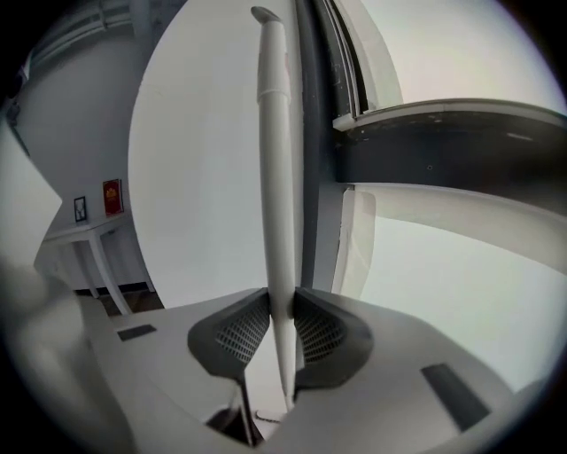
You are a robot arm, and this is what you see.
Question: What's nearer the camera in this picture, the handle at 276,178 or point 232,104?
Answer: The handle at 276,178.

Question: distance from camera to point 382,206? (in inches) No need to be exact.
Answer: 8 inches.

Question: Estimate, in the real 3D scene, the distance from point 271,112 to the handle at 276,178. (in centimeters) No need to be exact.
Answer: Straight line: 5 centimeters.

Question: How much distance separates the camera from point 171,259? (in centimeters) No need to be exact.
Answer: Close to 14 centimeters.

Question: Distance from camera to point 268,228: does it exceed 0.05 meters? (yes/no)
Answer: Yes.

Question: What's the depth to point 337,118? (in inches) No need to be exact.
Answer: Point 337,118 sits about 7 inches away.

